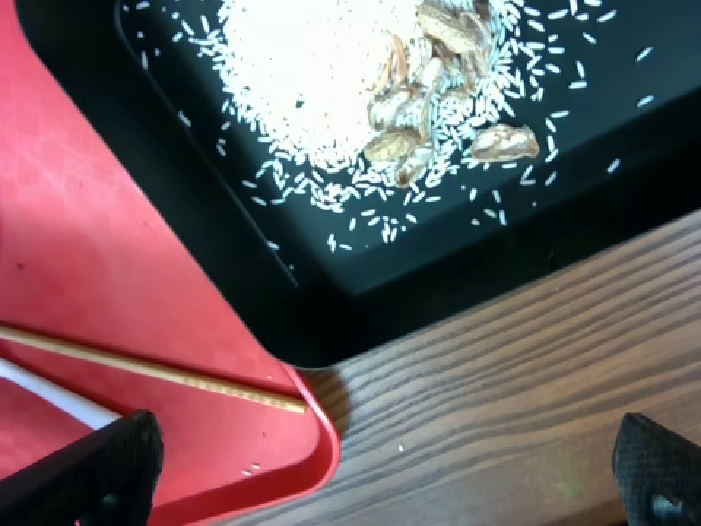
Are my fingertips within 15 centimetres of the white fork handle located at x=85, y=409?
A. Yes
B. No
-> B
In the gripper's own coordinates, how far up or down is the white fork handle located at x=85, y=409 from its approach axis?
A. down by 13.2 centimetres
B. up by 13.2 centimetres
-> A
